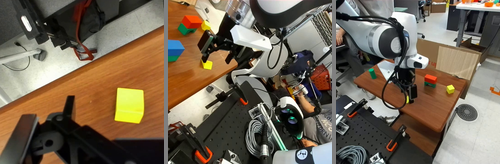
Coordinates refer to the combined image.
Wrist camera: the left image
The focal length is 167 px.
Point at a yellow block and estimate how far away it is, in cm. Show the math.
Position in the image: (129, 104)
Edge pixels: (128, 122), (131, 89)
Apparent size = sqrt((131 - 128)^2 + (122 - 89)^2) = 33 px
True size ≈ 3.9 cm
Depth = focal length * true size / apparent size = 167 * 3.9 / 33 = 19.7 cm
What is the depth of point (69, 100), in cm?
14.3
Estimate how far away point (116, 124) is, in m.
0.203
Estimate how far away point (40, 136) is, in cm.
10.8
